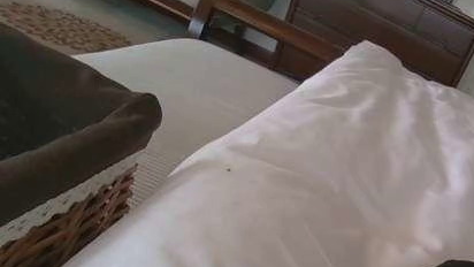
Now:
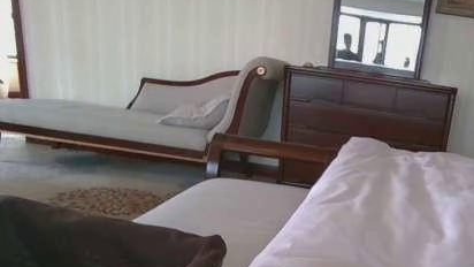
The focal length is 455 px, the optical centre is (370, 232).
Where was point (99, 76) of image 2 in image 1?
out of view
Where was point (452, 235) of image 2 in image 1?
[458, 188]
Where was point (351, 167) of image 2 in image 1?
[357, 71]
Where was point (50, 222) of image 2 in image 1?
out of view
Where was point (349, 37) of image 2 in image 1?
out of view
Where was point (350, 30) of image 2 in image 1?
out of view
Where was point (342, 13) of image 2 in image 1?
out of view
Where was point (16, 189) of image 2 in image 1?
out of view
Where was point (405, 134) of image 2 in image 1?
[418, 59]
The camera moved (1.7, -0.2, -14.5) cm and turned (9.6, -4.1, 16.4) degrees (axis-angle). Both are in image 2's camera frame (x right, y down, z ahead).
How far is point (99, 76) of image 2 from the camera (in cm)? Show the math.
In image 1: out of view, so can't triangulate
Depth ≈ 343.5 cm
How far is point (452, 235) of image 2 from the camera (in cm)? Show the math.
In image 1: (458, 188)
Lens distortion: small
Corrected for the turn = (458, 188) rotated by (-9.6, 4.1, -16.4) degrees = (486, 235)
Parallax in x = 486 − 452 = 34 px
Pixels from centre = 486 − 370 = 116 px
Depth = (focal length × move right − pixels from centre × move ahead) ÷ parallax = (455 × 1.7 − 116 × (-14.5)) ÷ 34 = (773.5 − (-1682)) ÷ 34 = 2455.5 ÷ 34 = 72.2 cm
